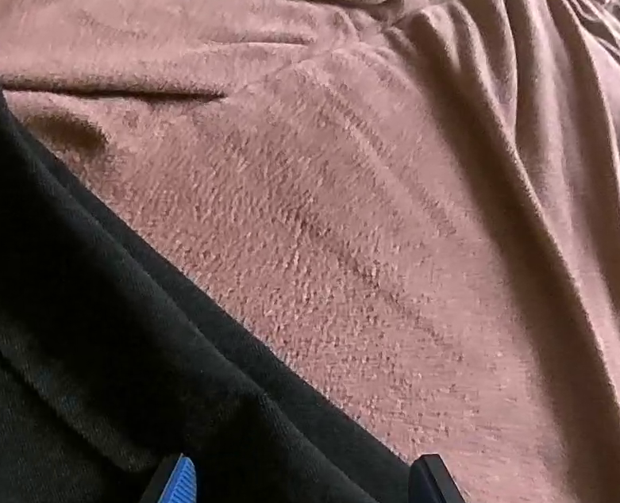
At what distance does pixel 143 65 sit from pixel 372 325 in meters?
0.113

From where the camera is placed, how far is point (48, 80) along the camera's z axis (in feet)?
0.434

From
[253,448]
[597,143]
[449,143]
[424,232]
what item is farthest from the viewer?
[597,143]

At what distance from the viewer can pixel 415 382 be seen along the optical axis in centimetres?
14.5

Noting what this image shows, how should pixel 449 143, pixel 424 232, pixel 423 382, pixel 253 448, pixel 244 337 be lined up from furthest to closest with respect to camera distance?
pixel 449 143 > pixel 424 232 > pixel 423 382 > pixel 244 337 > pixel 253 448

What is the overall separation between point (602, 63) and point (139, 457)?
0.342m

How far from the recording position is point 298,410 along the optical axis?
11.9 cm

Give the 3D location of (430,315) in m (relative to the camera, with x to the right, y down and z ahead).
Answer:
(0.040, 0.020, 0.158)

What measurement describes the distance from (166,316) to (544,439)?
14.3 centimetres

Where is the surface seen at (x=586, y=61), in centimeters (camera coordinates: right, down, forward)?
(17.0, -12.6, 25.6)

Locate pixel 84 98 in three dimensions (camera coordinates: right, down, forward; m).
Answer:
(-0.069, -0.050, 0.137)

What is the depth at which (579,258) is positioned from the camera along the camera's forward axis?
7.96 inches

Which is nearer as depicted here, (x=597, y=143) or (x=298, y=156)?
(x=298, y=156)

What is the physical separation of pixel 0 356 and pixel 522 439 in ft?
0.543

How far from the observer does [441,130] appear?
19.8 cm

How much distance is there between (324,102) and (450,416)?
11.9cm

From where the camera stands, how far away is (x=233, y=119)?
0.516 ft

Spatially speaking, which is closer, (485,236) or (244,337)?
(244,337)

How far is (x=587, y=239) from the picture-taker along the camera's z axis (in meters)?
0.210

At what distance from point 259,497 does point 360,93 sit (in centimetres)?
15.0

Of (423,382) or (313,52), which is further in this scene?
(313,52)

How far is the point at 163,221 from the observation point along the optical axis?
0.437 feet

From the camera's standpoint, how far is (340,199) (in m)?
0.161
